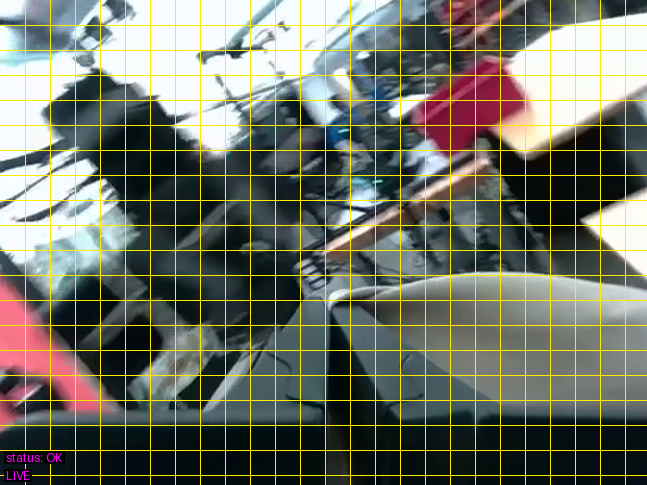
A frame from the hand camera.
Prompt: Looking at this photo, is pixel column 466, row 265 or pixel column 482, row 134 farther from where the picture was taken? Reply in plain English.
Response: pixel column 466, row 265

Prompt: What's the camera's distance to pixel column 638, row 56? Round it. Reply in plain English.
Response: It's about 1.5 m away.

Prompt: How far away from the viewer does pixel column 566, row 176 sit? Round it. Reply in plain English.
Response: Close to 2.1 m.

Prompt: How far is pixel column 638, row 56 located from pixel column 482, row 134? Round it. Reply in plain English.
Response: Roughly 0.6 m in a straight line.

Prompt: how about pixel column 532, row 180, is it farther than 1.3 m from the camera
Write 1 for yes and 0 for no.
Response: 1

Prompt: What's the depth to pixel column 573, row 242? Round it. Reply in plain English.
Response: 2.2 m or so.

